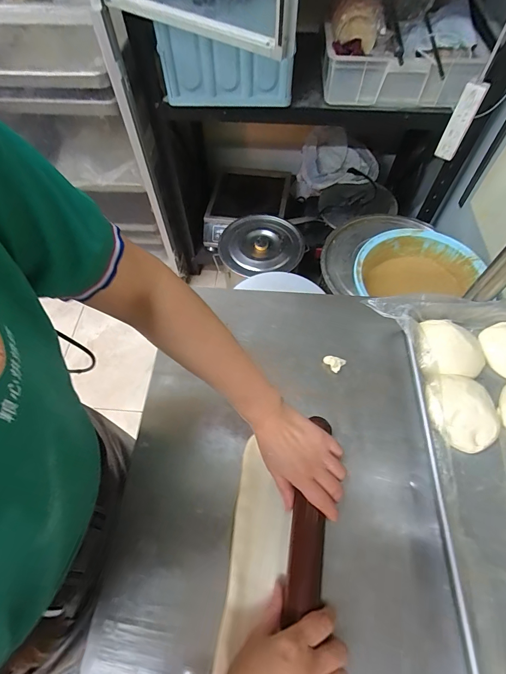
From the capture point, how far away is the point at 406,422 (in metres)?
0.500

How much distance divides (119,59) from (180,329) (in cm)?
92.4

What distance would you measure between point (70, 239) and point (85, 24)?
94.4 cm

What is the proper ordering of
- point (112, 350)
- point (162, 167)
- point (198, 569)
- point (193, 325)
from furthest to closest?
point (112, 350) → point (162, 167) → point (198, 569) → point (193, 325)

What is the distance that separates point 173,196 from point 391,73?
0.794 m

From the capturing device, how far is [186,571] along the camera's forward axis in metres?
0.416

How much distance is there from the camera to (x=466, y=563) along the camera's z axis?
15.51 inches

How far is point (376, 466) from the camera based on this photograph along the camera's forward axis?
0.481m

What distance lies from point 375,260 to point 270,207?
27.29 inches

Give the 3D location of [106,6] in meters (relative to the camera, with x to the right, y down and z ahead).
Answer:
(-0.348, -0.785, 0.818)

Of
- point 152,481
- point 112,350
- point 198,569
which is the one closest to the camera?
point 198,569

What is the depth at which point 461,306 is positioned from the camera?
54.3 cm

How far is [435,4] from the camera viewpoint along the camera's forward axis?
2.968ft

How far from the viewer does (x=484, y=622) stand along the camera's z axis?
0.360 metres

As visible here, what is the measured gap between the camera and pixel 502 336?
546 mm

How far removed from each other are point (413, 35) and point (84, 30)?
912 mm

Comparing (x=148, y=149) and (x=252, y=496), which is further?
(x=148, y=149)

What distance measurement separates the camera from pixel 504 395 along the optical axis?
0.510 metres

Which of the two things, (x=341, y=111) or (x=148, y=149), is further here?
(x=148, y=149)

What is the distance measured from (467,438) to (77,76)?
1.241 m

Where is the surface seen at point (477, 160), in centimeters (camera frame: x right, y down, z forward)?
(67.0, -52.7, 103.0)

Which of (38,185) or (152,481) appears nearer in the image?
(38,185)

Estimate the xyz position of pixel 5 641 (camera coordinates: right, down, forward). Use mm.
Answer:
(-159, 196, 222)
